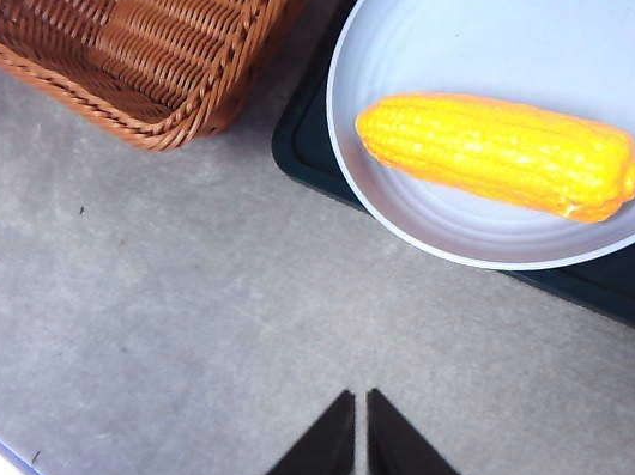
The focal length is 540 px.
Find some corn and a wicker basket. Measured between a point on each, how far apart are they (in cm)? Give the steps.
Corn: at (520, 154), depth: about 23.7 cm
Wicker basket: at (158, 67), depth: about 35.2 cm
Offset across the image: about 21.7 cm
Depth offset = 35.2 - 23.7 = 11.5 cm
Distance = sqrt(offset across the image^2 + depth offset^2) = sqrt(21.7^2 + 11.5^2) = 24.6 cm
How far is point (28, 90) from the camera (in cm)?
40.0
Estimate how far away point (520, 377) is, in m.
0.260
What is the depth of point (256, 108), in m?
0.337
